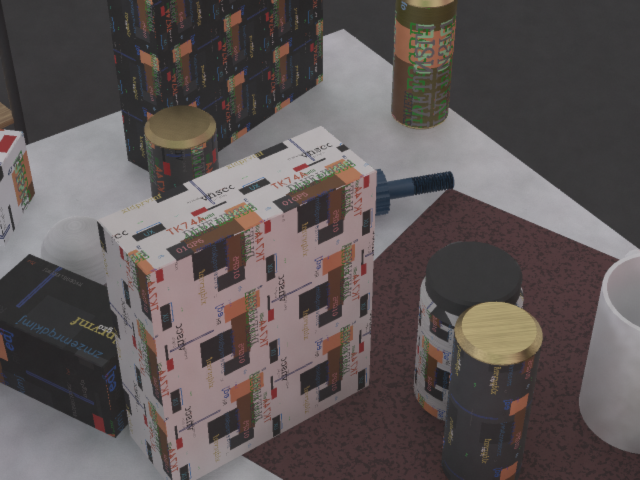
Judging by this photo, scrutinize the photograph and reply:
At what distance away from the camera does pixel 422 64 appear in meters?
1.075

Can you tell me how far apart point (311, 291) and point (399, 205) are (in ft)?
0.911

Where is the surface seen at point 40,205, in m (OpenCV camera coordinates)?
(-0.238, -0.029, 1.044)

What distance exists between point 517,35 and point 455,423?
221.8cm

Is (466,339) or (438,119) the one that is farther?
(438,119)

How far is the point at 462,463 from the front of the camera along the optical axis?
0.791 metres

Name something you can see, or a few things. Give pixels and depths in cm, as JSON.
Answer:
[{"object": "bolt", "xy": [408, 188], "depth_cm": 101.9}, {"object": "box", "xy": [61, 343], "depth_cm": 82.0}]

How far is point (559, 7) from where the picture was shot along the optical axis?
297.5cm

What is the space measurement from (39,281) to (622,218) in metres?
1.700

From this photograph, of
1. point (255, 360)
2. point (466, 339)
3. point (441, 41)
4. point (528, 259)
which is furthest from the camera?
point (441, 41)

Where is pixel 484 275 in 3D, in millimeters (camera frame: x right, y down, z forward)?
(107, 23, 797)

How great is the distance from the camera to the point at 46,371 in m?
0.845

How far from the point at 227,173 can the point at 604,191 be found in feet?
5.890

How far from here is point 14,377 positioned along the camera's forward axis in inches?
34.40

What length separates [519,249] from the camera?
99.6 cm

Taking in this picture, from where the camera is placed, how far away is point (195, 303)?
722 mm

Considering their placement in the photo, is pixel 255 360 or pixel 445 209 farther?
pixel 445 209

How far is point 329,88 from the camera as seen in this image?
117.7cm
